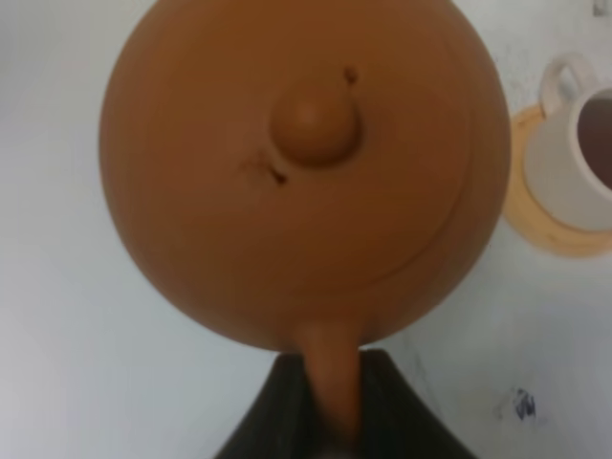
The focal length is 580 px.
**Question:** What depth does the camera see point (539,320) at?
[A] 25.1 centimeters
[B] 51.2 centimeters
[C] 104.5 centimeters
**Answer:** A

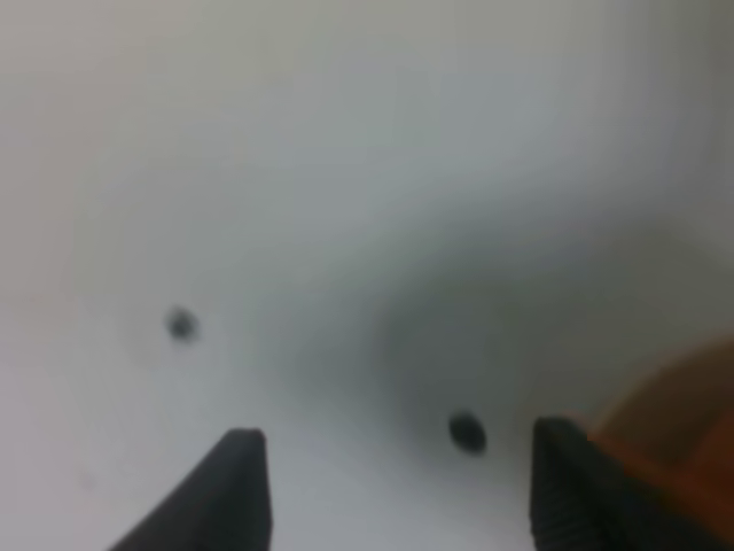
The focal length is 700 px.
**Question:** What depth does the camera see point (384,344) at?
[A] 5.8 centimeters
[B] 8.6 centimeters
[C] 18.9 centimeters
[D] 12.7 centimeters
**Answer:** C

